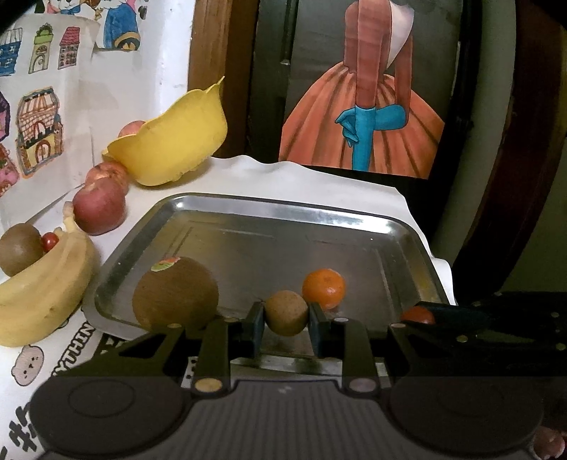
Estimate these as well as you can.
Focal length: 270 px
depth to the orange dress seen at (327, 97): 67.1 cm.
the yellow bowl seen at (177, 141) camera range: 29.3 cm.
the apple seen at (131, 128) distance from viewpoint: 32.2 cm.
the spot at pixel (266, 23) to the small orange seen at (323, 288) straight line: 71.4 cm.
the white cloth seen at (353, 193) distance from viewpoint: 42.1 cm.
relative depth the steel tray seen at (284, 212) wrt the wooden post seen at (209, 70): -12.1 cm.
